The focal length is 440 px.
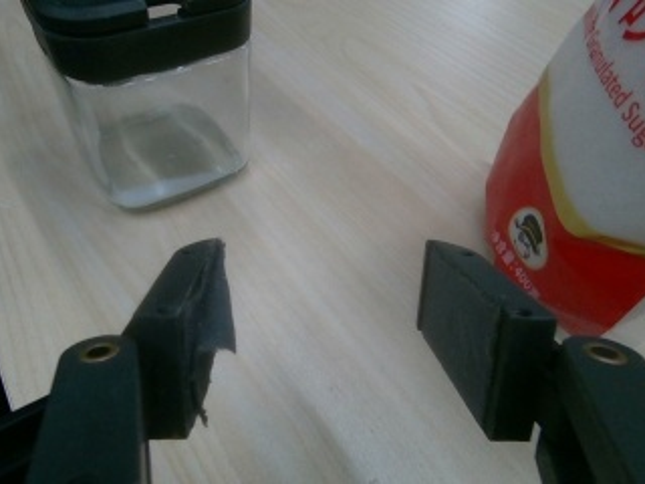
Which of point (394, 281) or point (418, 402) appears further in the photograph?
point (394, 281)

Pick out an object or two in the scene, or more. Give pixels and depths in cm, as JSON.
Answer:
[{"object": "jar", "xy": [158, 122], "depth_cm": 16.2}, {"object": "bag", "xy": [621, 152], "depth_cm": 12.6}]

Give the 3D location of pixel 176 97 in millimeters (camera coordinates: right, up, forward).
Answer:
(-55, 54, 158)

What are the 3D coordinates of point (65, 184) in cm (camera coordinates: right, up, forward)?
(-12.1, 2.7, 19.5)

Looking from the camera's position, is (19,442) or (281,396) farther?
(281,396)

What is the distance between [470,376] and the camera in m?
0.08

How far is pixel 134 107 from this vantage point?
0.501 ft

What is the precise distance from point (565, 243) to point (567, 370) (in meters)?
0.09

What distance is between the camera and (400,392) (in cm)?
15.8

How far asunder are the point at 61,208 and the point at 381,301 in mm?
146

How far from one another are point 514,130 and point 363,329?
102mm

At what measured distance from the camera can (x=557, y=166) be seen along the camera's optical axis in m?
0.15

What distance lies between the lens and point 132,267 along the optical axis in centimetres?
17.4

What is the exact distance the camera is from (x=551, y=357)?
0.07 metres

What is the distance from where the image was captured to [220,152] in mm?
191

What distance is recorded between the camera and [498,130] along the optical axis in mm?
267

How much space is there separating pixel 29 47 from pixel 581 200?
12.18 inches

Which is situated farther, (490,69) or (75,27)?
(490,69)
